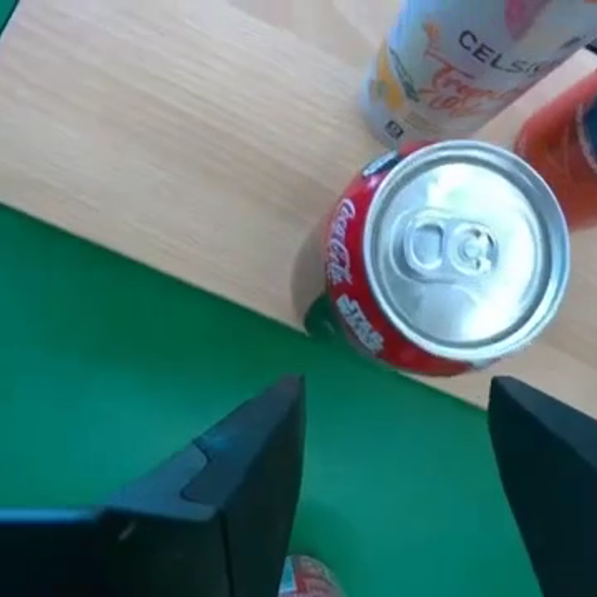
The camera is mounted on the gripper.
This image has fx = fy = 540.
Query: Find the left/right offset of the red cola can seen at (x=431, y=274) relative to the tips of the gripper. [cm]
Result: My estimate is 1.0 cm right.
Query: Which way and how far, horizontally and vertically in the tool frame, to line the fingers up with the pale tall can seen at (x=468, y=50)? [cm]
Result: Go 2.6 cm right and 7.2 cm up.
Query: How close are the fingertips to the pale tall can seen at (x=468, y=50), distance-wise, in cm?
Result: About 11.3 cm straight-line.
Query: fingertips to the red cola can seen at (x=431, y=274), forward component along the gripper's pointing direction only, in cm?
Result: 2.8 cm along the approach axis.
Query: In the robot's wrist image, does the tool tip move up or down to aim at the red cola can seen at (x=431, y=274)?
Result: Up, as the camera sees it.
